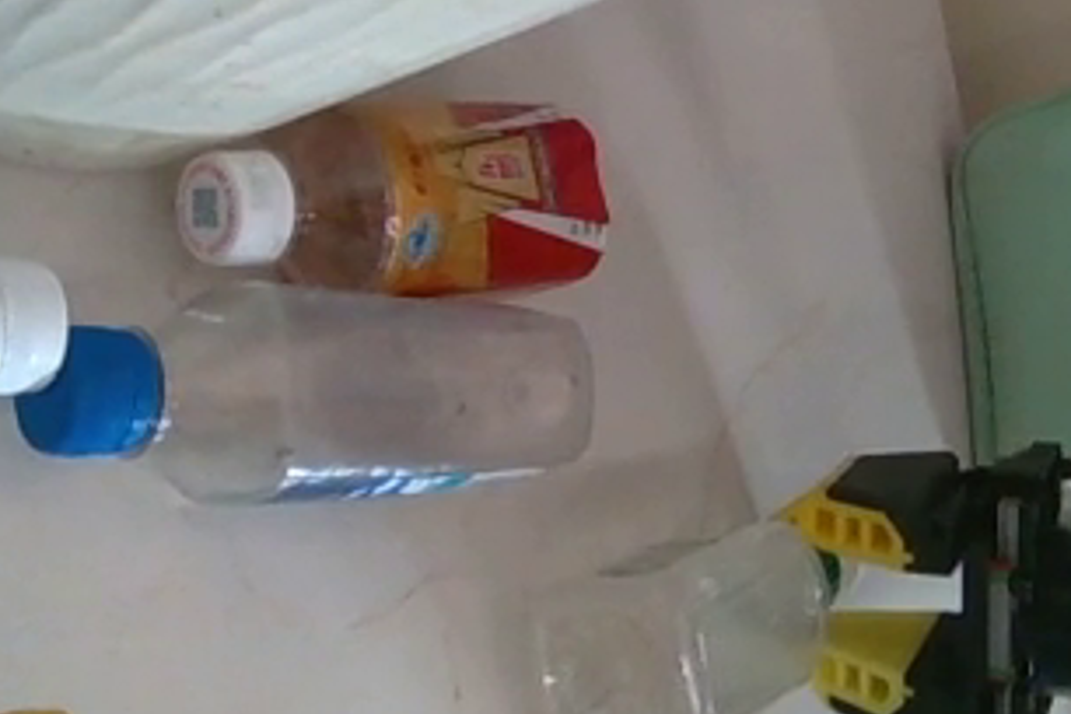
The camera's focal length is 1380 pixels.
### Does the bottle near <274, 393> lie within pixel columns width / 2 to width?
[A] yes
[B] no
B

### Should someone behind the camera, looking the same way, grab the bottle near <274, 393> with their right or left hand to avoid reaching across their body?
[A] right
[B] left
B

